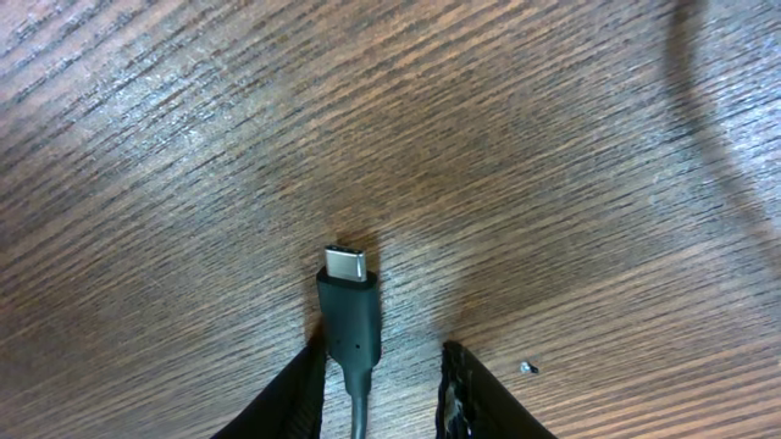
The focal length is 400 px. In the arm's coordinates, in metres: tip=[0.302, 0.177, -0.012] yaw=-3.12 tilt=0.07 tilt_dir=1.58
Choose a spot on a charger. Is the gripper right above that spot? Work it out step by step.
Charger: at (349, 314)
Where the gripper would land: (385, 362)
Error right in the picture: about -0.009 m
Error up in the picture: about 0.018 m
Picture right, in the arm's axes = (cos(yaw), sin(yaw)) = (cos(-3.12), sin(-3.12)) = (-1.000, -0.022)
Picture up, in the arm's axes = (-sin(yaw), cos(yaw)) = (0.022, -1.000)
Move = error right * picture right + error up * picture up = -0.009 * (-1.000, -0.022) + 0.018 * (0.022, -1.000) = (0.009, -0.018) m
Target = tip + move = (0.302, 0.177) + (0.009, -0.018) = (0.311, 0.159) m
Distance to move = sqrt(0.009^2 + (-0.018)^2) = 0.02012 m
Lined up (within 0.02 m)? 0.02012 >= 0.02, so no
